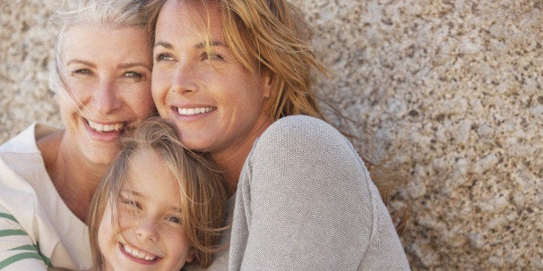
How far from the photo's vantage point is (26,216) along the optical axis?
243 cm

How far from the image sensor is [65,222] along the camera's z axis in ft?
8.52

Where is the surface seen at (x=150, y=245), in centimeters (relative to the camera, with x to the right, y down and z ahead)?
(-38, 35, 224)

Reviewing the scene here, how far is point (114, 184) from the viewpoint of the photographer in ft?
7.62

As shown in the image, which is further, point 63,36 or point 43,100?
point 43,100

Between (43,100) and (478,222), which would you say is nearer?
(478,222)

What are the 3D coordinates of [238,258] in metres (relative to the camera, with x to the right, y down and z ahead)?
(-0.09, 0.35, 2.05)

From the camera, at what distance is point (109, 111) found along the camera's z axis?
8.18 ft

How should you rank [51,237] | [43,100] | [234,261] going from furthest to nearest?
[43,100]
[51,237]
[234,261]

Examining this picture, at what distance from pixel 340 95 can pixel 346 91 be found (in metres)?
0.03

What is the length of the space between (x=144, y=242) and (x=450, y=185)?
3.74 ft

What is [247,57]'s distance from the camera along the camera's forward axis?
2.37 meters

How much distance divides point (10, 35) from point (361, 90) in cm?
169

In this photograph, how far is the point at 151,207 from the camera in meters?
2.25

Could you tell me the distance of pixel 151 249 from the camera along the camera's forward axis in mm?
2238

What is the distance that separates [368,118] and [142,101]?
882 mm

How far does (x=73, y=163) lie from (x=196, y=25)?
31.1 inches

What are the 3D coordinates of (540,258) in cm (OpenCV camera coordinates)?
(97, 45, 257)

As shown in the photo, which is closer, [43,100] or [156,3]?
[156,3]

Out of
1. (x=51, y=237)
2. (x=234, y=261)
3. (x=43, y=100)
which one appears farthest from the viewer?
(x=43, y=100)

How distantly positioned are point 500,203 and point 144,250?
128cm

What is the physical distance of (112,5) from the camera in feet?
8.26

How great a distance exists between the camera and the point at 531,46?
107 inches
